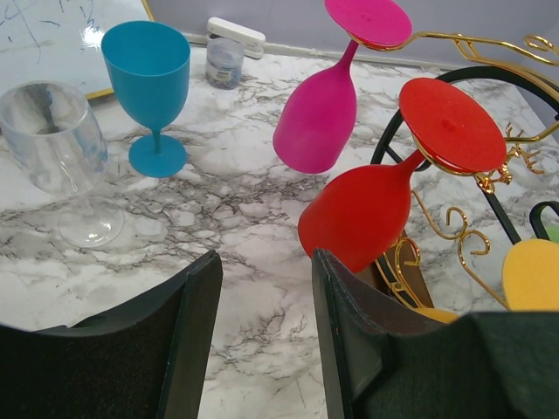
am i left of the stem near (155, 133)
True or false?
false
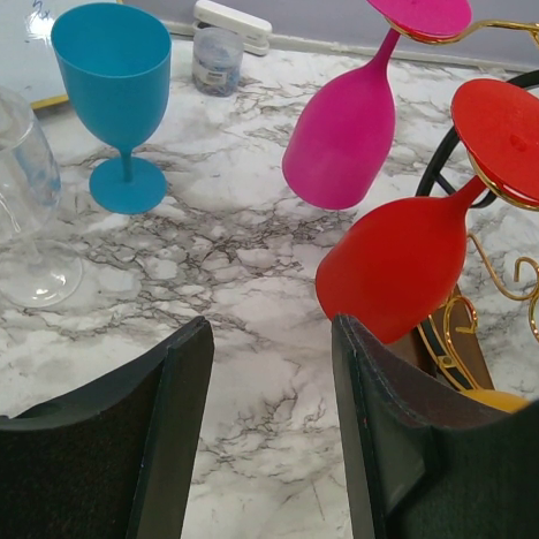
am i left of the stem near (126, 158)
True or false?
false
